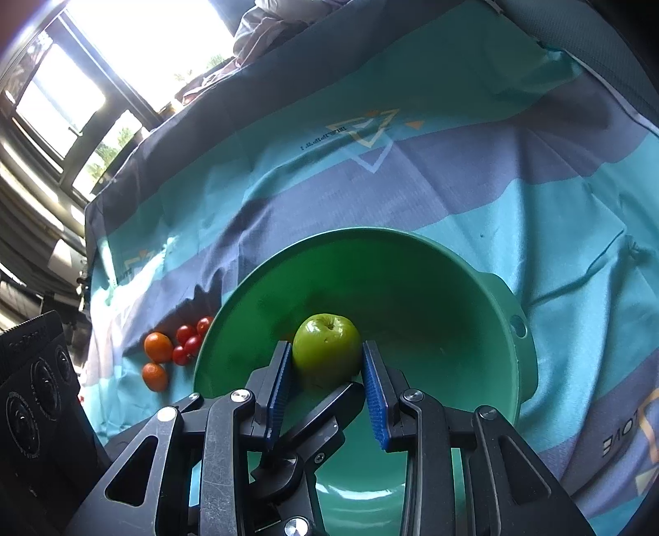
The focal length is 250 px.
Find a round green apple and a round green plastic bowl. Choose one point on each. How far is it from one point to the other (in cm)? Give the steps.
Round green apple: at (327, 348), depth ≈ 10.5 cm
Round green plastic bowl: at (477, 396), depth ≈ 12.7 cm
Gap in the image plane ≈ 10.2 cm
Depth gap = 12.7 - 10.5 = 2.2 cm
Straight-line distance = √(gap in the image plane² + depth gap²) = √(10.2² + 2.2²) = 10.4 cm
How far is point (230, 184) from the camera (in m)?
0.440
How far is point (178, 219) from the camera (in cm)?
47.0
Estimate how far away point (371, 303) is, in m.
0.203
